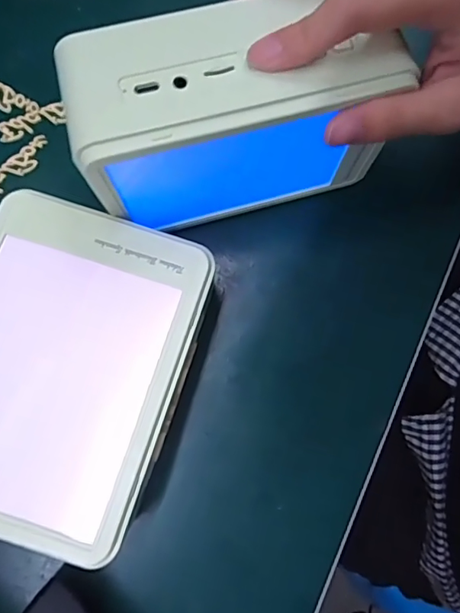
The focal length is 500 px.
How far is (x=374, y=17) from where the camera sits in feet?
0.538

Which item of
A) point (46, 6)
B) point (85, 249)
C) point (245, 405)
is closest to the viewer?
point (85, 249)

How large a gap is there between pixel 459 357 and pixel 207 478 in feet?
0.681

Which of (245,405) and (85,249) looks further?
(245,405)

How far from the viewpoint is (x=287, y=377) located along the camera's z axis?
0.273 meters

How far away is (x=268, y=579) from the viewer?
0.861 feet

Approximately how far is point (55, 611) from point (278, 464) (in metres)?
0.116

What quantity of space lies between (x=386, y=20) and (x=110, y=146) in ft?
0.352

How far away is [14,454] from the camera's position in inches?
8.79

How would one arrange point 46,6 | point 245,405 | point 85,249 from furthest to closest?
point 46,6, point 245,405, point 85,249

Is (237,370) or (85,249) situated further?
(237,370)

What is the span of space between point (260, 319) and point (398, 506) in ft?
0.955

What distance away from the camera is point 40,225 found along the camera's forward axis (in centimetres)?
22.9

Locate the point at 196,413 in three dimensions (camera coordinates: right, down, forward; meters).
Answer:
(-0.017, 0.053, 0.271)

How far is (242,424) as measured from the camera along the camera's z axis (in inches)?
10.66

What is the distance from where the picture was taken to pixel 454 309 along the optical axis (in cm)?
37.4

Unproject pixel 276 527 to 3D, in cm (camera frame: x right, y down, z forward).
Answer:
(2.4, 10.7, 26.3)

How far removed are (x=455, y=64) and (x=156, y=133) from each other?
11.7cm

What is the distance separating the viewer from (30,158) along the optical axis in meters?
0.287

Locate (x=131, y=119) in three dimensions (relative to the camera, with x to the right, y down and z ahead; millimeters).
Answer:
(-36, -70, 180)

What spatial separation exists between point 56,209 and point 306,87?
12.4cm

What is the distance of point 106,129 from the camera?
0.179 meters
